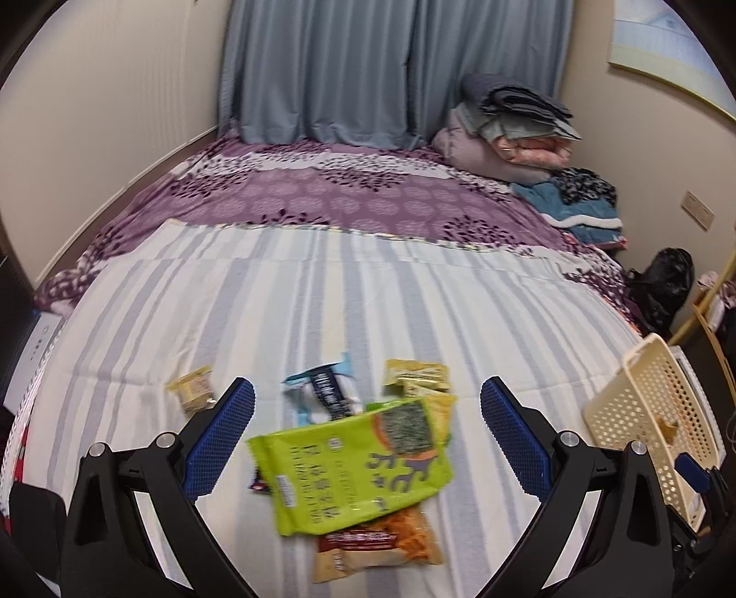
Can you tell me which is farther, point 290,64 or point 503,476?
point 290,64

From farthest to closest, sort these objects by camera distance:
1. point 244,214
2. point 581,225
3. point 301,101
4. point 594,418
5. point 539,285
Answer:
point 301,101, point 581,225, point 244,214, point 539,285, point 594,418

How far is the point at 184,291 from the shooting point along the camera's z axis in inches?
14.76

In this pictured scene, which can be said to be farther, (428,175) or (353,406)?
(428,175)

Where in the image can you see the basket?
[653,414]

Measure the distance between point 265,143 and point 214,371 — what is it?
1.26m

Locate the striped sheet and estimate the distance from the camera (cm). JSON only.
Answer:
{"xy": [322, 285], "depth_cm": 42.4}

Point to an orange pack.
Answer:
(377,548)

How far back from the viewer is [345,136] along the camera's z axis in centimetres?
123.6

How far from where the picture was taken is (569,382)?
31.6 centimetres

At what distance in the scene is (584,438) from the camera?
9.85 inches

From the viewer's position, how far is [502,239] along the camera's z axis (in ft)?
2.59

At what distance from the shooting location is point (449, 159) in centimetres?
120.3

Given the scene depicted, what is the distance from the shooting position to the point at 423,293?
0.43m

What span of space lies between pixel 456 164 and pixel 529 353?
1.12 meters

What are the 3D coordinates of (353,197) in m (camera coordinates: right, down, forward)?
(-0.036, -0.317, 0.820)

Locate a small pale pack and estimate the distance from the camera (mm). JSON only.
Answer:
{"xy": [193, 389], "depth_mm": 241}

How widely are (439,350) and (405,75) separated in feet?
4.26

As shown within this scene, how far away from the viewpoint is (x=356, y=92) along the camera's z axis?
3.575 ft

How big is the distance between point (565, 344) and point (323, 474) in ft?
1.35

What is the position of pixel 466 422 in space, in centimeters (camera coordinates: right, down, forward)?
(11.0, 13.0, 27.4)

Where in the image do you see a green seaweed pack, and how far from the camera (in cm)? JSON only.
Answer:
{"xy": [354, 465], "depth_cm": 17.8}
